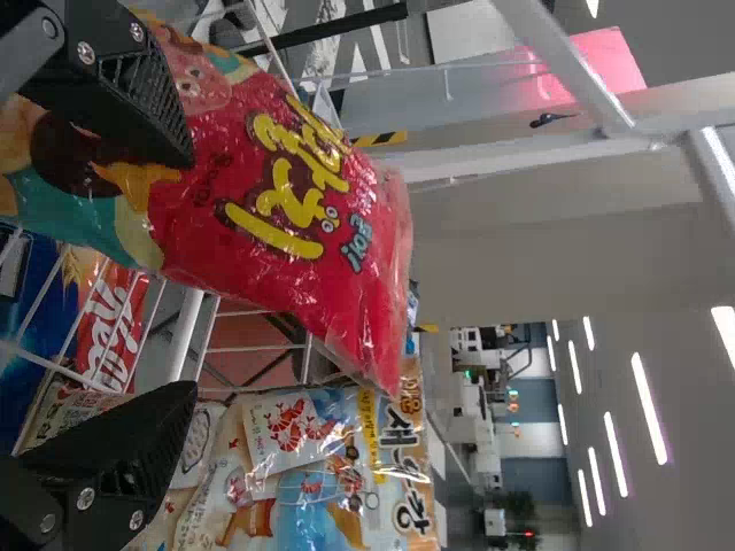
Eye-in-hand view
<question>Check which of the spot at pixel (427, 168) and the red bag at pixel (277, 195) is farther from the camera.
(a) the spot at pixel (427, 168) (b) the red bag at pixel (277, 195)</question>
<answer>a</answer>
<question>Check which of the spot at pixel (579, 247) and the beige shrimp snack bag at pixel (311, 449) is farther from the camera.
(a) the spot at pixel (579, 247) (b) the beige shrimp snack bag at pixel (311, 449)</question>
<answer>a</answer>
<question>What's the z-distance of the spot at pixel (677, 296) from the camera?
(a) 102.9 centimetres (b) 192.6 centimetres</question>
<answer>b</answer>
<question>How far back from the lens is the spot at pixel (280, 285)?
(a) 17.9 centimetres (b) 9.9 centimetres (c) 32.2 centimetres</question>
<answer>a</answer>
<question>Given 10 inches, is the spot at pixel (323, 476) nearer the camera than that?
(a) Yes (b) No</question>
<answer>a</answer>
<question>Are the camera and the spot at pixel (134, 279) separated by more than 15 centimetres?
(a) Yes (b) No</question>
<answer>a</answer>
